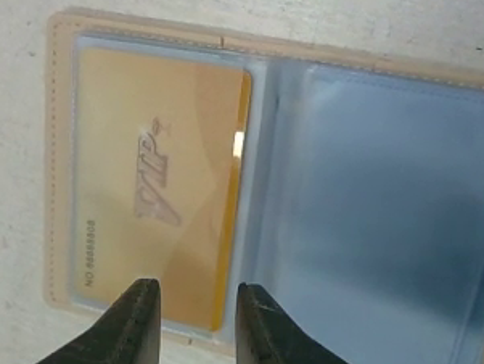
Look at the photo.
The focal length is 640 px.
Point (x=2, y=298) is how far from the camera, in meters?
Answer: 0.243
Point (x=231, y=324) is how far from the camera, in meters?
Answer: 0.207
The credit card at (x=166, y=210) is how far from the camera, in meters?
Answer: 0.203
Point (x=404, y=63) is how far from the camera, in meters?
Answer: 0.172
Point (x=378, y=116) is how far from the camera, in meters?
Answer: 0.174
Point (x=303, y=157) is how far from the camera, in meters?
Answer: 0.185
